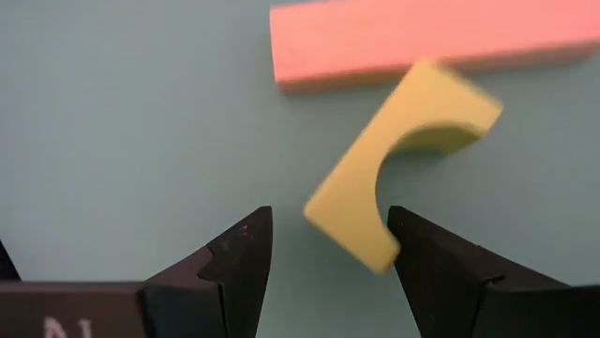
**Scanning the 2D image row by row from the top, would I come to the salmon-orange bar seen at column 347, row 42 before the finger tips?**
Yes

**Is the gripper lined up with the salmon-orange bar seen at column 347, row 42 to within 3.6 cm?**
No

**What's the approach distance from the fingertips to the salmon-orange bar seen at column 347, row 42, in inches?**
0.7 in

